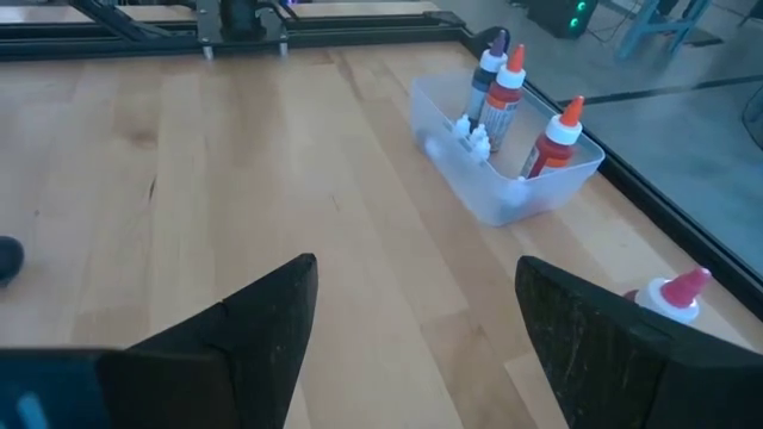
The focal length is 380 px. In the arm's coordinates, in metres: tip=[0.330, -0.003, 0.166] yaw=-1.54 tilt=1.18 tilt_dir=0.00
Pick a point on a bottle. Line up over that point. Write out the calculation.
Bottle: pixel (552, 153)
Going straight down, the gripper lands: below the image
Error right in the image: about 0.158 m
Error up in the image: about 0.229 m
Image right, in the arm's axes = (cos(yaw), sin(yaw)) = (cos(-1.54), sin(-1.54)) = (0.031, -1.000)
Image up, in the arm's axes = (-sin(yaw), cos(yaw)) = (1.000, 0.031)
Move = error right * image right + error up * image up = 0.158 * (0.031, -1.000) + 0.229 * (1.000, 0.031) = (0.234, -0.151) m
Target = tip + move = (0.330, -0.003) + (0.234, -0.151) = (0.564, -0.154) m
Length of the move = sqrt(0.234^2 + (-0.151)^2) = 0.278 m
Lined up before the move (within 0.02 m)? 0.278 >= 0.02, so no
